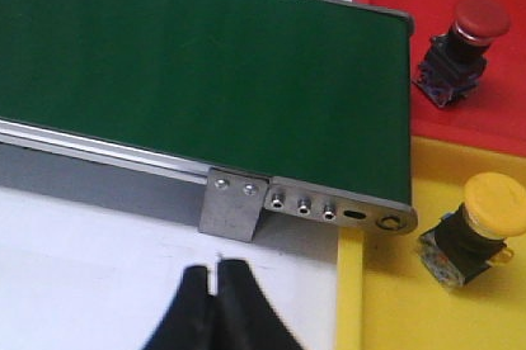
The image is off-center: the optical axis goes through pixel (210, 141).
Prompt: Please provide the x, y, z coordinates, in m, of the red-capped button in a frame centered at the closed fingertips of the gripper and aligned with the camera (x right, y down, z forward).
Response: (0.175, -0.114, 0.297)

